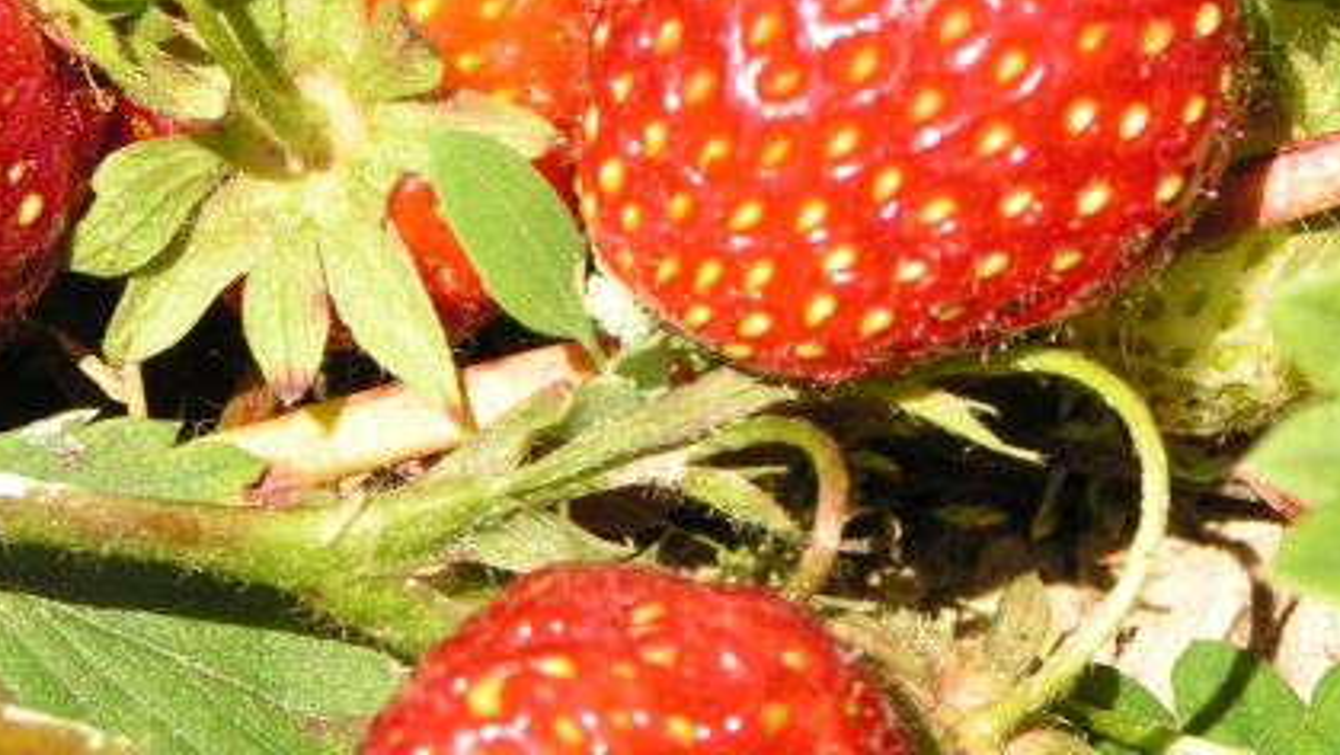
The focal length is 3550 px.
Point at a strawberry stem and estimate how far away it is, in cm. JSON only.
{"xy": [1133, 564], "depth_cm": 15.9}
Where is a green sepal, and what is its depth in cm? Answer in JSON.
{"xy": [385, 299], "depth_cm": 17.1}
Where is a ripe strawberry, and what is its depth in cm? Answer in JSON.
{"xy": [900, 49], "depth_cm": 15.1}
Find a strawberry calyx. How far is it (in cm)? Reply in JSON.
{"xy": [302, 183], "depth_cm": 17.2}
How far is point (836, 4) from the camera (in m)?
0.151
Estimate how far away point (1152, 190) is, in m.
0.157
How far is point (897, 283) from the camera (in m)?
0.155
